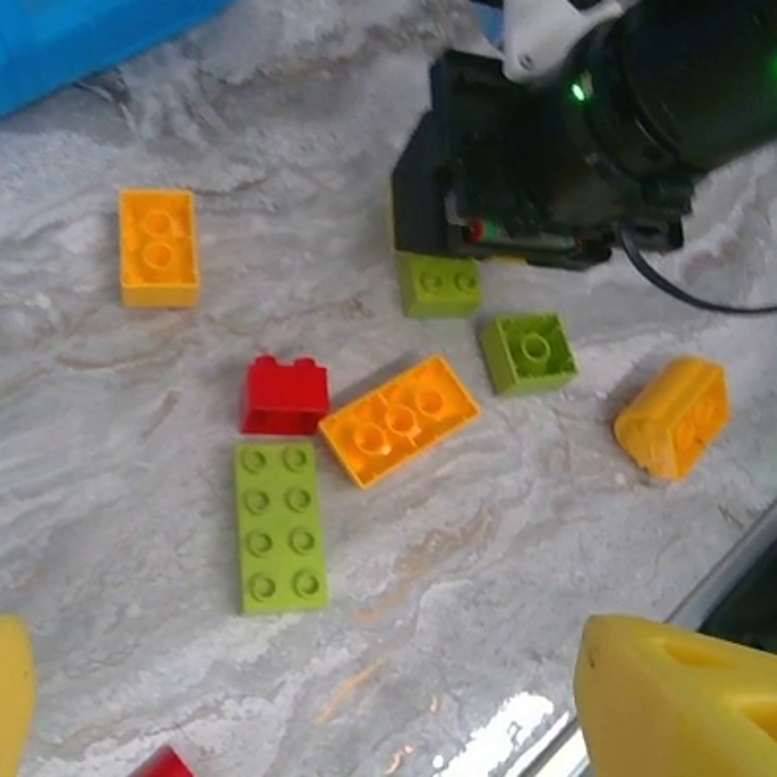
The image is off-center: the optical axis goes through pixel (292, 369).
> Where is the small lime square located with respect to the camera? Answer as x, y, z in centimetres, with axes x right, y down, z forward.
[10.7, -0.9, 35.1]
